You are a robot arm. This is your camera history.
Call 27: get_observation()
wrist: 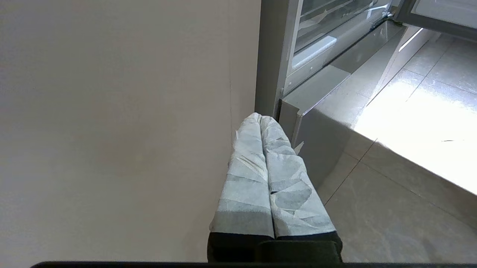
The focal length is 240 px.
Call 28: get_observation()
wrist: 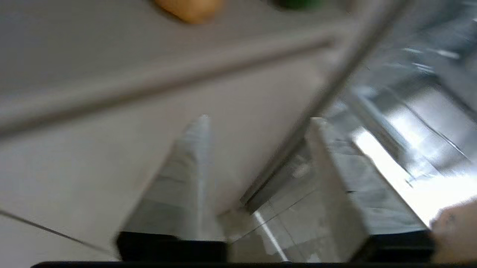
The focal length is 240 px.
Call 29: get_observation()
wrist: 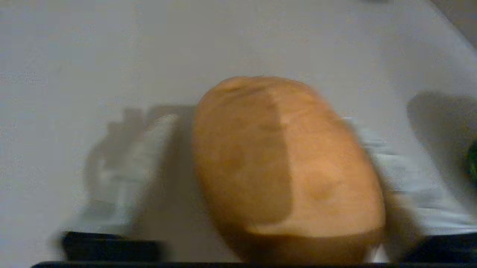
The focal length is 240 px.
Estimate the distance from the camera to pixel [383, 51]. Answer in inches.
7.6 in.
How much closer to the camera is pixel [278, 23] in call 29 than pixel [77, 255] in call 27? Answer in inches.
2.9 in.
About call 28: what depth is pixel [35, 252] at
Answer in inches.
19.2 in.
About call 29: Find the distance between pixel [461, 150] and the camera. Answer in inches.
5.9 in.
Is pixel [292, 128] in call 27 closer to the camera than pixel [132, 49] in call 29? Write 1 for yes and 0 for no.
0
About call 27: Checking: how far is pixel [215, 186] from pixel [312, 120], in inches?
9.7 in.
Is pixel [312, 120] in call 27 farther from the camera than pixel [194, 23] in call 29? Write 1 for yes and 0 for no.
1
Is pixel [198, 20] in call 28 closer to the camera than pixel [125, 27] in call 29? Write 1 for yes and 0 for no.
0
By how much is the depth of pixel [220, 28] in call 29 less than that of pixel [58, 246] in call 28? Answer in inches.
12.9 in.
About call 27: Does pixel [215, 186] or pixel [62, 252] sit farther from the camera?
Pixel [215, 186].
